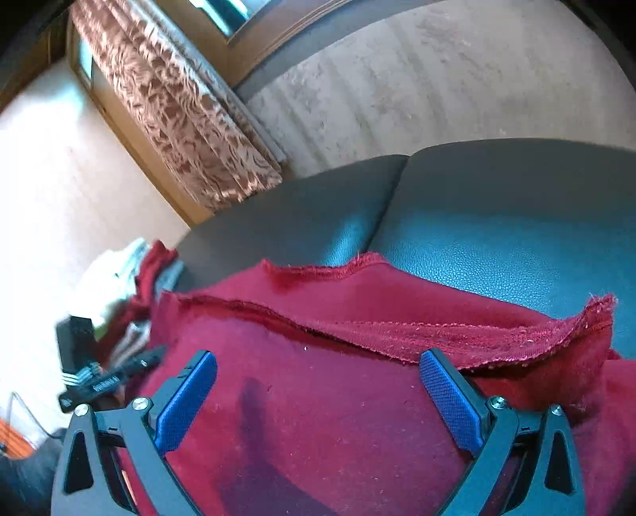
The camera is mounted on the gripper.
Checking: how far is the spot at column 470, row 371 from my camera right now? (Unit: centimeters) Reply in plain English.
The camera is separated from the spot at column 470, row 371 by 9.3 cm.
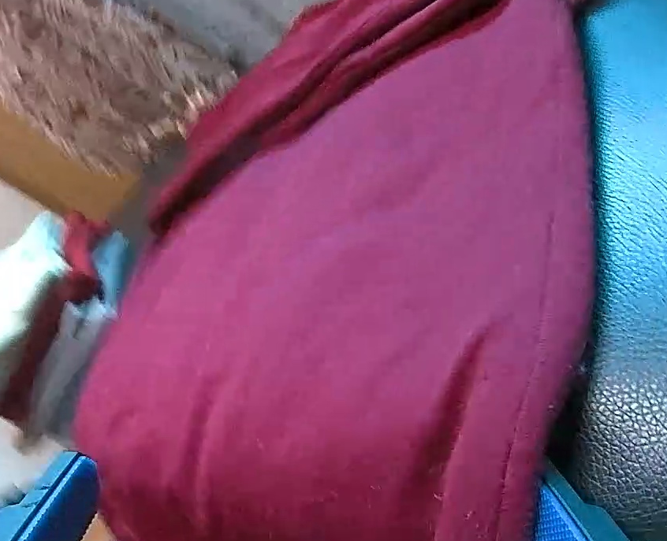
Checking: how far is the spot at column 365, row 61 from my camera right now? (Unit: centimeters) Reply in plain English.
The camera is separated from the spot at column 365, row 61 by 26.2 cm.
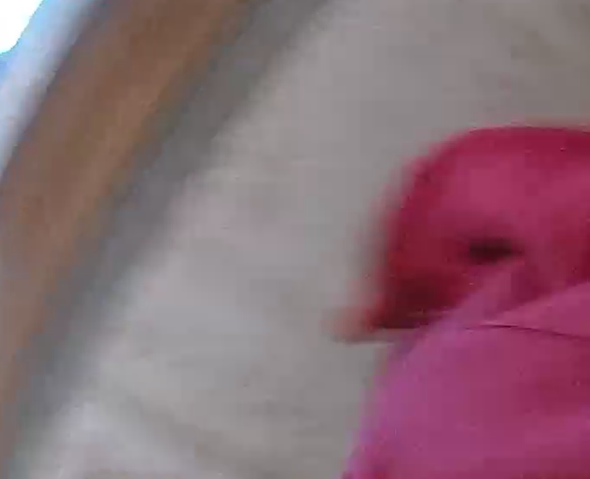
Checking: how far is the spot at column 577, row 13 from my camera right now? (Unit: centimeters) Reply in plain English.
The camera is separated from the spot at column 577, row 13 by 44.9 cm.
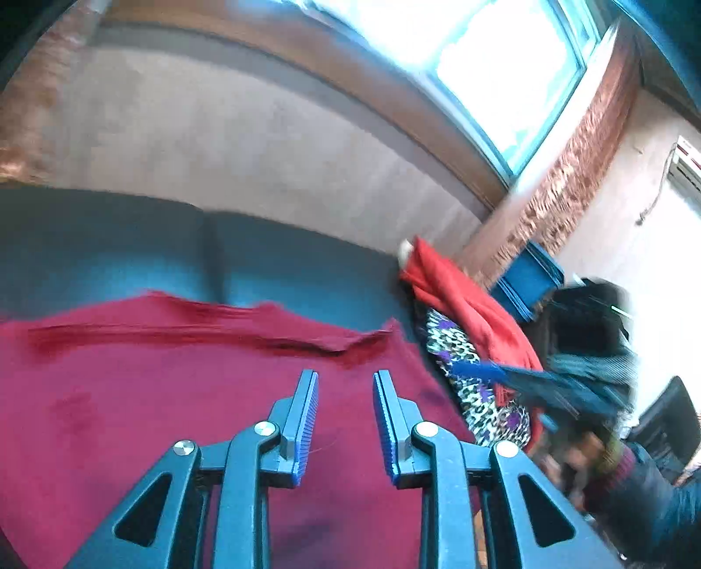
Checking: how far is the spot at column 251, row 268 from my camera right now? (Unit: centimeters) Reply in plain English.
The camera is separated from the spot at column 251, row 268 by 34.0 cm.
